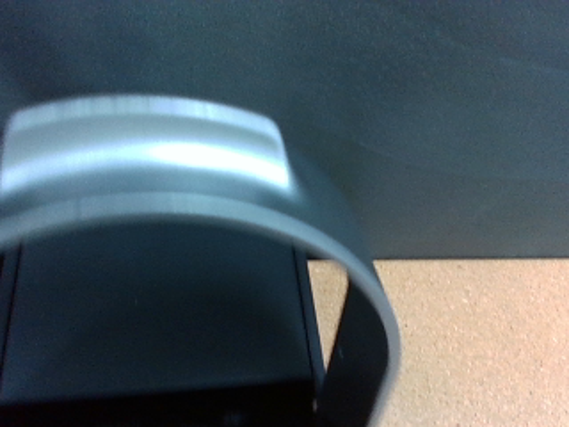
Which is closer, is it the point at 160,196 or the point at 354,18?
the point at 160,196

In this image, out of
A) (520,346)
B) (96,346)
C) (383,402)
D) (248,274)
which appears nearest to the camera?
(383,402)

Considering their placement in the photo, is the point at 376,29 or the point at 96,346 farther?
the point at 376,29

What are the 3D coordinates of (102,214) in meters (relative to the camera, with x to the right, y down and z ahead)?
(-0.032, 0.000, 0.092)

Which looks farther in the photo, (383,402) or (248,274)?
(248,274)

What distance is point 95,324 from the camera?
7.94 inches

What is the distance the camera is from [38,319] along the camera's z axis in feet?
0.66

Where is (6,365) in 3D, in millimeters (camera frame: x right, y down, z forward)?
(-99, 53, 189)

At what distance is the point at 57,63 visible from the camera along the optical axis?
13.58 inches

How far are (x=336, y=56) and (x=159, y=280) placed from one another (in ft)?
0.69

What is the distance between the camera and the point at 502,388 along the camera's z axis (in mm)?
543

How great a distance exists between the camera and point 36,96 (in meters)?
0.37

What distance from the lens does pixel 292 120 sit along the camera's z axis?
1.366 feet

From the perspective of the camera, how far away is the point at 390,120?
0.40 metres

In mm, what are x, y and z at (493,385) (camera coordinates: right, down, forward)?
(198, 171, 544)

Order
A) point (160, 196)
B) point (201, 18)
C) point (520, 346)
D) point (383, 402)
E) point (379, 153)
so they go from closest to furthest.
1. point (160, 196)
2. point (383, 402)
3. point (201, 18)
4. point (379, 153)
5. point (520, 346)

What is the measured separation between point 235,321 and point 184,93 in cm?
21.4

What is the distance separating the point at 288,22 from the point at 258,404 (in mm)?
236

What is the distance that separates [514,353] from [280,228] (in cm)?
53.9

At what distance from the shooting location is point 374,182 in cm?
47.0

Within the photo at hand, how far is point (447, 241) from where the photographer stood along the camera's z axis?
56.6 centimetres
